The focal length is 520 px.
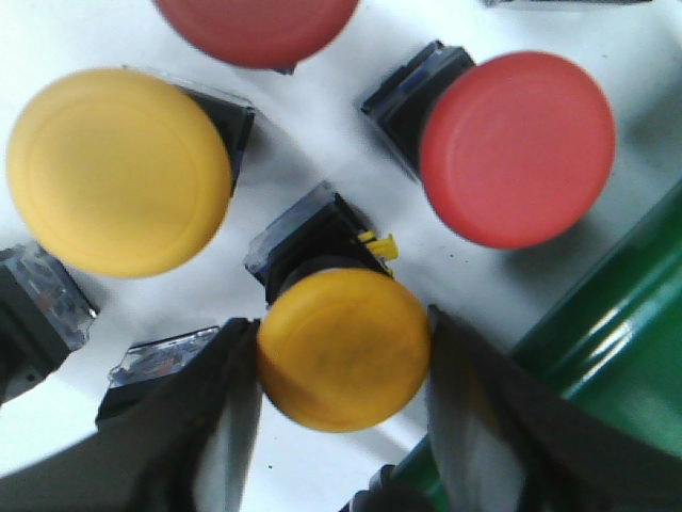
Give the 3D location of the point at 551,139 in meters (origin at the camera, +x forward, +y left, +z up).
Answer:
(0.100, -0.040, 0.018)

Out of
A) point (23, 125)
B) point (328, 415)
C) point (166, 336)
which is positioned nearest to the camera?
point (23, 125)

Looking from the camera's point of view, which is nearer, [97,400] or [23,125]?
[23,125]

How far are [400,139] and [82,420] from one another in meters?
0.15

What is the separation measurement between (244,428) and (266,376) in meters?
0.01

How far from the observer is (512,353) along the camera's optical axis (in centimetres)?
13.7

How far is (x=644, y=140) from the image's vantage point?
0.603 ft

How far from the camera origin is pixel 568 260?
0.638ft

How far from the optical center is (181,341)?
18.1cm

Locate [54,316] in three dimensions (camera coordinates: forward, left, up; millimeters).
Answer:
(156, 85, -25)

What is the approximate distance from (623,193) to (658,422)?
0.09 m

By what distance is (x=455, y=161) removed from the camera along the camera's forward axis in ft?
0.33

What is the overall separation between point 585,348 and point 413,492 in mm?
75

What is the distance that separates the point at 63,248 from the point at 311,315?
48 millimetres

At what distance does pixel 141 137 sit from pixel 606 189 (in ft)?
0.53

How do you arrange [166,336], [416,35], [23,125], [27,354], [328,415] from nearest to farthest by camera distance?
1. [23,125]
2. [328,415]
3. [27,354]
4. [416,35]
5. [166,336]

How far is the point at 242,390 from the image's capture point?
104 mm

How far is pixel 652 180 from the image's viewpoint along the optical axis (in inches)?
7.42

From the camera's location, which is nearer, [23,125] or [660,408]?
[23,125]

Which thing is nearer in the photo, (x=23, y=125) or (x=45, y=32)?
(x=23, y=125)

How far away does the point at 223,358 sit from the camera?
0.325ft

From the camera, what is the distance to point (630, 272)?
12.5cm

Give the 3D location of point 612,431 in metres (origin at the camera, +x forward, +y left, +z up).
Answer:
(0.073, -0.037, -0.027)
